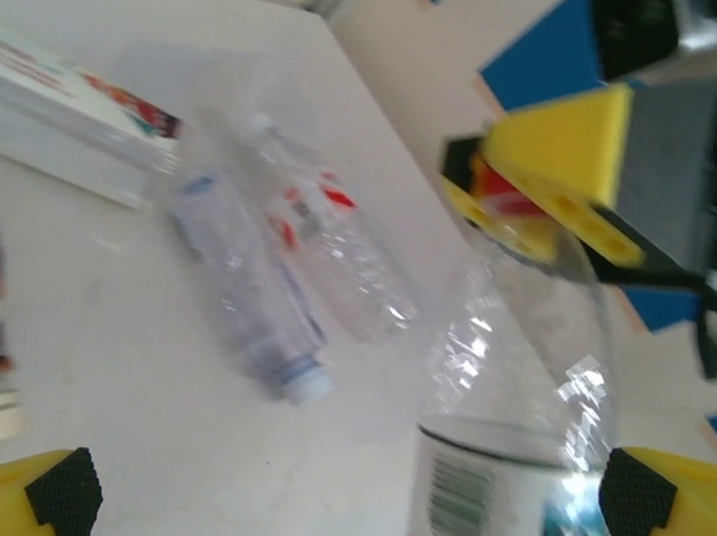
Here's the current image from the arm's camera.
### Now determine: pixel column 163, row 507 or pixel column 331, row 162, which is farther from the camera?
Pixel column 331, row 162.

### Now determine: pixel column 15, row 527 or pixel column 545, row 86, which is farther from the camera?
Pixel column 545, row 86.

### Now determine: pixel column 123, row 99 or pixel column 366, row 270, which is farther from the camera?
Pixel column 366, row 270.

